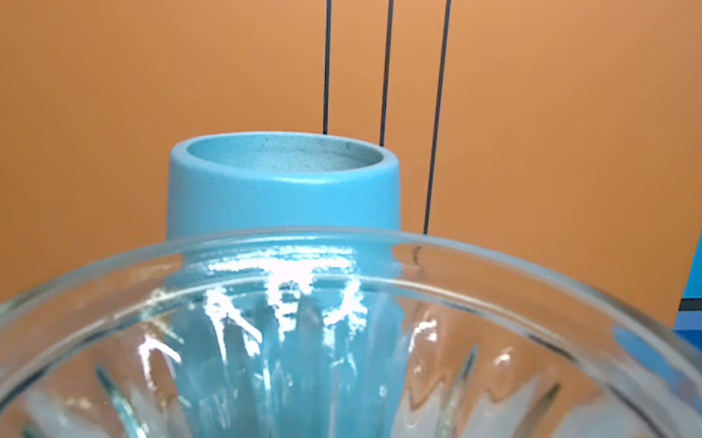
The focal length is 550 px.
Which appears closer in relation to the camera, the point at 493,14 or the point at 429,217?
the point at 493,14

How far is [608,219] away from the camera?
40.8 centimetres

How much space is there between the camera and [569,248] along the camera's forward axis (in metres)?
0.410

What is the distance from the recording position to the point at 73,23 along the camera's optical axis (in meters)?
0.325

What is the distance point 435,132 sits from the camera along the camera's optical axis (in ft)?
1.222

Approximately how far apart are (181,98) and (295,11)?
86mm

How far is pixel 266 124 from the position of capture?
1.168 feet

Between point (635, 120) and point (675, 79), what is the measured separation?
0.033 metres

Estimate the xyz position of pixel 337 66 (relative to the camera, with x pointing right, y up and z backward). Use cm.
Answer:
(-1.0, 8.8, -35.3)

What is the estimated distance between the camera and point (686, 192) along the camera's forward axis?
410 mm

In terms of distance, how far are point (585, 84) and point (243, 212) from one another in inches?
11.99

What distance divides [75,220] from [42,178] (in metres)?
0.032

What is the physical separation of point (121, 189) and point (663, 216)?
1.244 feet

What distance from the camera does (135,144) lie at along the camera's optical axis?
34.9 centimetres

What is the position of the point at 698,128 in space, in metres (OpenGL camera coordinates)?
(0.234, 0.055, -0.397)

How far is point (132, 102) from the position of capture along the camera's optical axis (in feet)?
1.121

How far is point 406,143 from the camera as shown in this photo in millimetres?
373

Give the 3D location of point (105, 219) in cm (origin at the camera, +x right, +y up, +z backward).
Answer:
(-16.6, -0.1, -36.0)

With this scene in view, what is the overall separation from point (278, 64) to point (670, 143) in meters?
0.271
